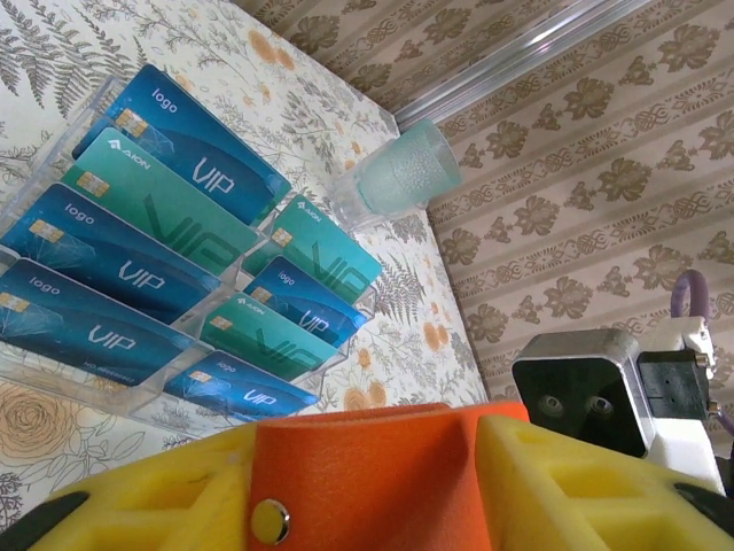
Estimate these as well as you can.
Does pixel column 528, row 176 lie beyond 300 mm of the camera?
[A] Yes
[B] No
[A]
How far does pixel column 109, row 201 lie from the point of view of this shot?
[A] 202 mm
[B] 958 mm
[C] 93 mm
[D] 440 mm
[A]
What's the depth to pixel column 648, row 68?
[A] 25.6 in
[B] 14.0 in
[A]
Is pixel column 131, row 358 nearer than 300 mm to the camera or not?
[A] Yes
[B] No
[A]
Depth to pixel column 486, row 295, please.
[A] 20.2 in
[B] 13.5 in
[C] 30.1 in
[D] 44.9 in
[C]
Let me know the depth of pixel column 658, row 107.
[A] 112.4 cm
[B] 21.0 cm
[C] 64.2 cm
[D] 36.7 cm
[C]
